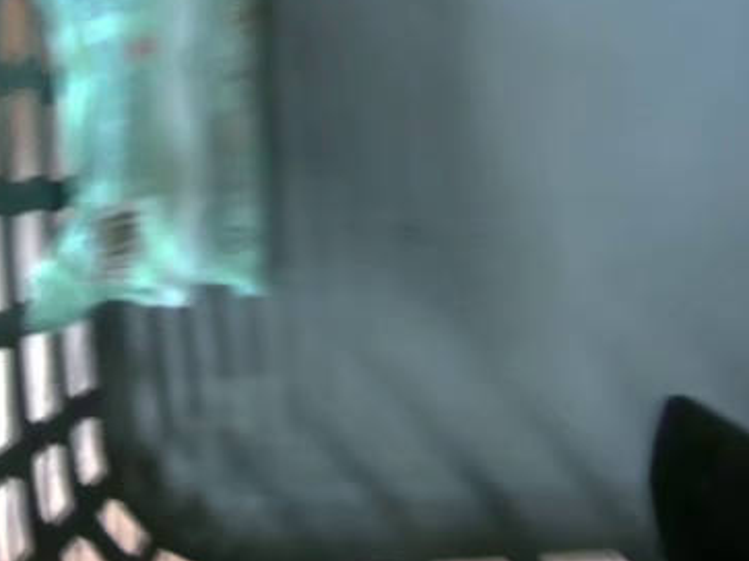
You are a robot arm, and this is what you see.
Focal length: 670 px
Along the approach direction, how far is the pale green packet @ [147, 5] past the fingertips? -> approximately 13.1 centimetres
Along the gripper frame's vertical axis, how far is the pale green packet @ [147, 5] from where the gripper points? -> up: 3.6 centimetres
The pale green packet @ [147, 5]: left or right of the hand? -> left
